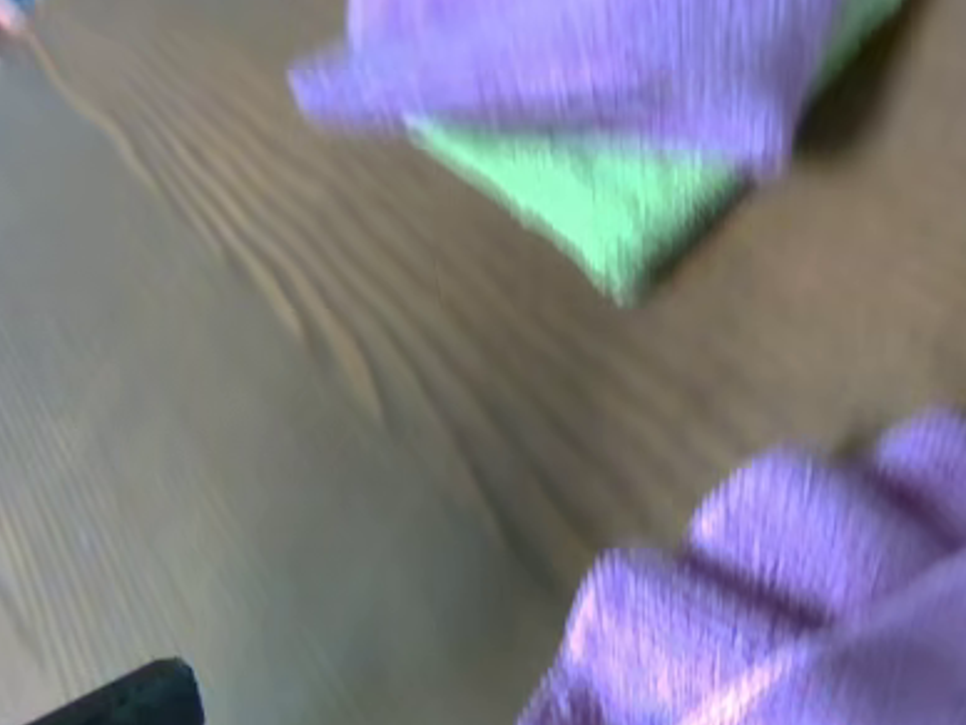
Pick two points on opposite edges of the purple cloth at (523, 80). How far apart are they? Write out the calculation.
Physical size ~ 14.6 cm
Opposite edges: (292, 80), (812, 80)
Size in the image = 812 - 292 = 520 px
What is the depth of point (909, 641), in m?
0.152
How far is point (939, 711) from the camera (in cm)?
14.3
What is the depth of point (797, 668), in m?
0.153
